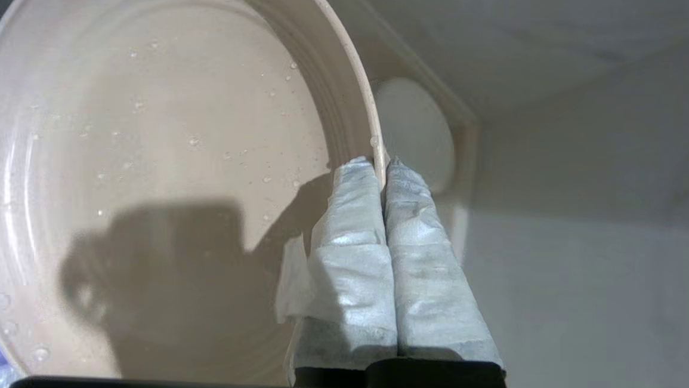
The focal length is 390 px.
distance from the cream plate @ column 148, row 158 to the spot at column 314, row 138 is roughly 7.8 cm
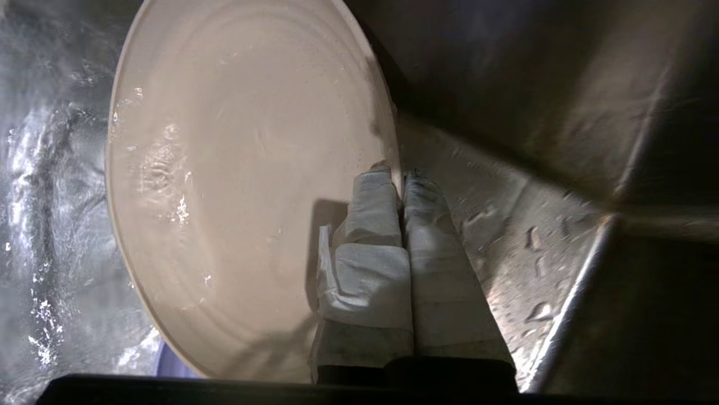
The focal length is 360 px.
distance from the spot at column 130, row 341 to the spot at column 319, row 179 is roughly 20.9 cm
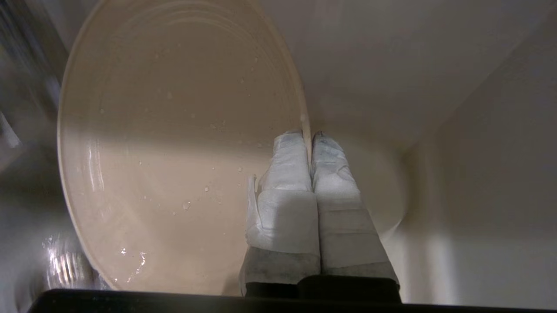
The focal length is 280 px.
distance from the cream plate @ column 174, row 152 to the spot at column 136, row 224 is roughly 5.2 cm
